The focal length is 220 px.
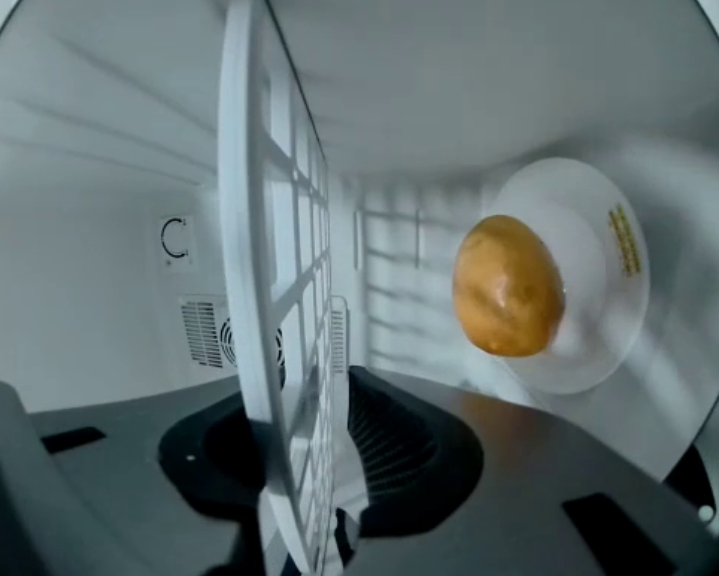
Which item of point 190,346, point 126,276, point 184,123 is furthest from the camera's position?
point 190,346

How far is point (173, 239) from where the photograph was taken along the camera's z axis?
19.4 cm

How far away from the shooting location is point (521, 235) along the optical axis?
12.4cm

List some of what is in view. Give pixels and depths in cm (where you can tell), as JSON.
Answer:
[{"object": "shelf", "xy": [276, 297]}, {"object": "orange fruit", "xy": [509, 285], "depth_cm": 12.0}, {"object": "white plate", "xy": [595, 312]}]

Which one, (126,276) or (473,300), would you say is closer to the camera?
(473,300)

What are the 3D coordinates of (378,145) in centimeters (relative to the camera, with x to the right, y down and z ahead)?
(1.4, -8.9, 12.7)

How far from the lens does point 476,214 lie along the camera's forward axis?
200mm

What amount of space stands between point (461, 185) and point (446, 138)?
8.3 cm

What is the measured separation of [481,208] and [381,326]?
149mm

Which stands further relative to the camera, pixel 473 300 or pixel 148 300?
pixel 148 300

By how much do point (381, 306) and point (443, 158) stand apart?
0.474ft

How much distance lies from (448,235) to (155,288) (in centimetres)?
33.1

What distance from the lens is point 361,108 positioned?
0.297 ft

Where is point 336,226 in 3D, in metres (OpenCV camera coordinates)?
(-0.021, -0.057, 0.202)

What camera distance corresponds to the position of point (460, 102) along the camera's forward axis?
0.086m

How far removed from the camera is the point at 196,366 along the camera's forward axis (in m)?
0.240

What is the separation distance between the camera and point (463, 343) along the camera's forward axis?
0.241 meters

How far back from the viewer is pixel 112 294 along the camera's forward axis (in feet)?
0.482
